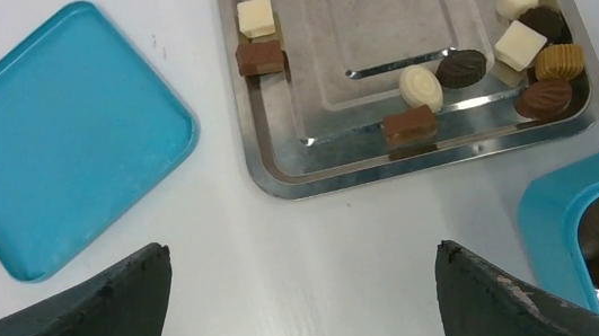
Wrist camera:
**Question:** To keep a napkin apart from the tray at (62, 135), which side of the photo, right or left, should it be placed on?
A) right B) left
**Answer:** A

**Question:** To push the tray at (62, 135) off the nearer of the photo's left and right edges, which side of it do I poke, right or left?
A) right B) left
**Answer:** A

